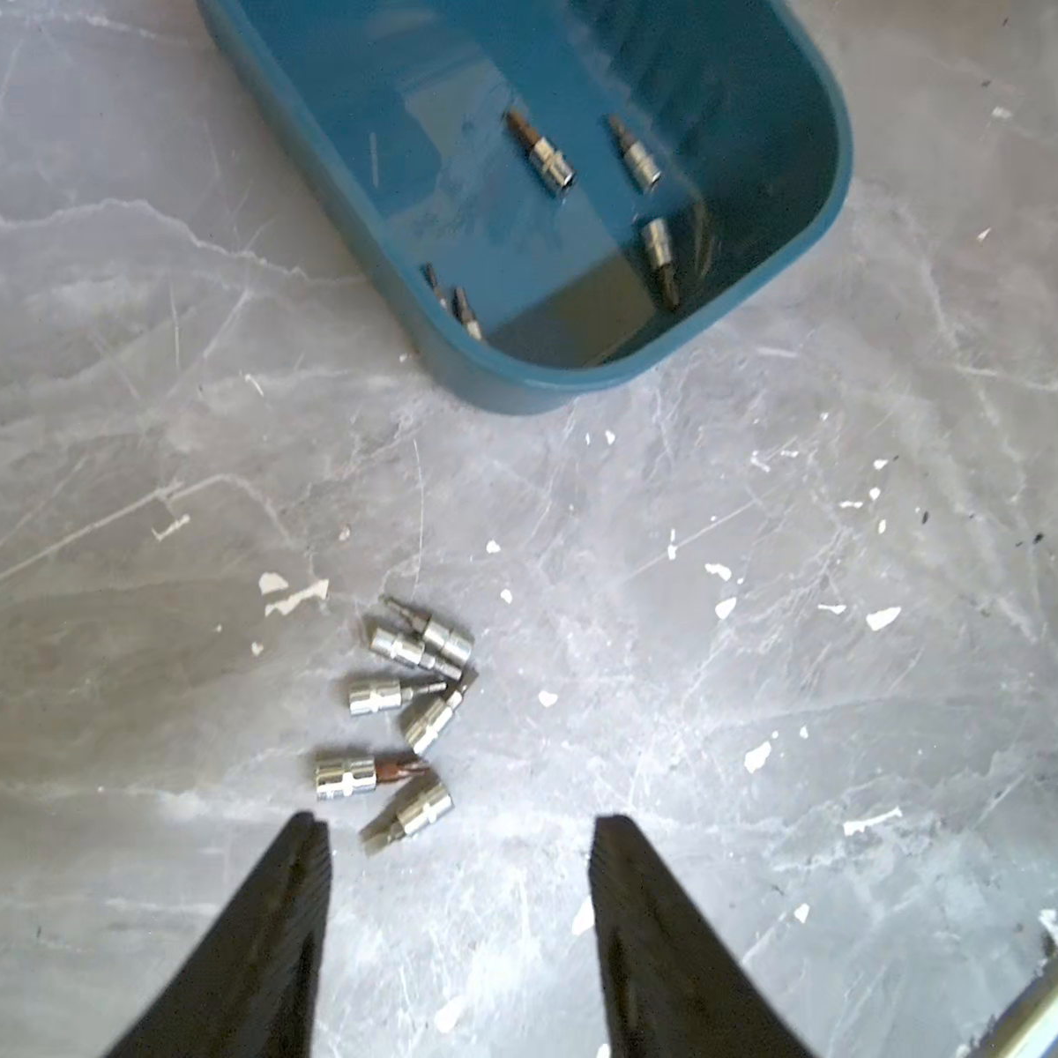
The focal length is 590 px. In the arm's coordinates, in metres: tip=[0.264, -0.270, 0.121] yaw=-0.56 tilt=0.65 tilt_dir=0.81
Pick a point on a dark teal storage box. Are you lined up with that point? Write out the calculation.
Dark teal storage box: at (385, 85)
Spot straight below the gripper: (402, 727)
Gap right in the image ≈ -0.010 m
Gap up in the image ≈ 0.236 m
Image right, in the arm's axes = (cos(yaw), sin(yaw)) = (cos(-0.56), sin(-0.56)) = (0.847, -0.531)
Image up, in the arm's axes = (-sin(yaw), cos(yaw)) = (0.531, 0.847)
Move = gap right × image right + gap up × image up = -0.010 × (0.847, -0.531) + 0.236 × (0.531, 0.847) = (0.117, 0.205) m
New position = tip + move = (0.264, -0.270) + (0.117, 0.205) = (0.381, -0.065) m
Distance to move = √(0.117² + 0.205²) = 0.236 m
Lined up (within 0.02 m)? 0.236 ≥ 0.02, so no
